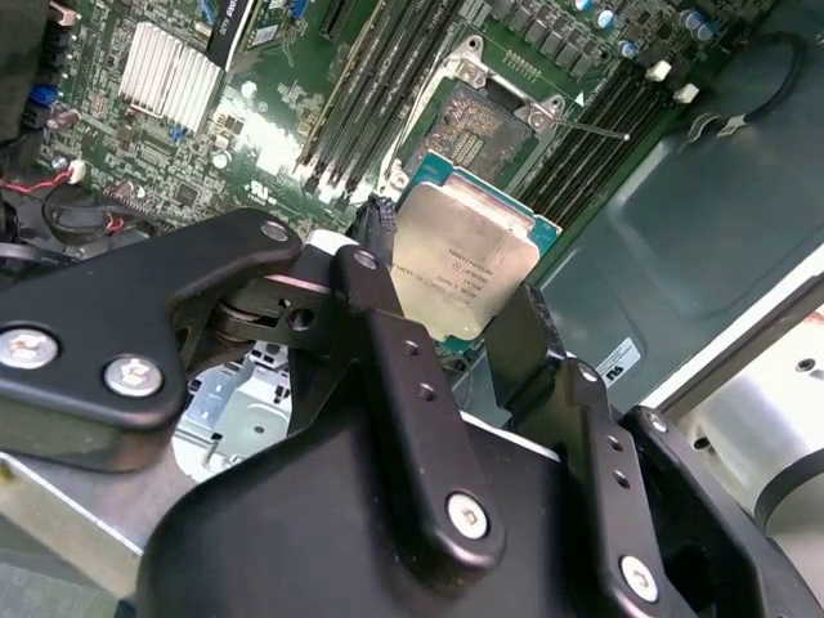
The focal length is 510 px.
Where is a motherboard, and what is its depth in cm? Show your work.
Location: (201, 108)
Opposite edges: (50, 117), (677, 117)
Span in the image = 677 − 50 = 627 px
Actual span ≈ 35.4 cm
Distance = focal length × actual span ÷ span in the image = 510 × 35.4 ÷ 627 = 28.8 cm
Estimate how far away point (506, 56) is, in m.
0.270
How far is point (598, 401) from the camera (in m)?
0.113
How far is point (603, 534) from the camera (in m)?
0.073
